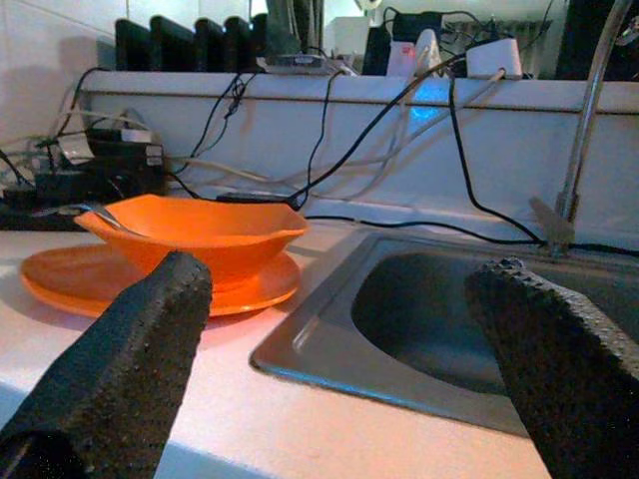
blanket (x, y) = Not in this picture
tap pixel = (579,131)
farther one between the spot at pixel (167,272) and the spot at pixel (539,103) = The spot at pixel (539,103)
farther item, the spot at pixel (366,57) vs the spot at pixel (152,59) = The spot at pixel (152,59)
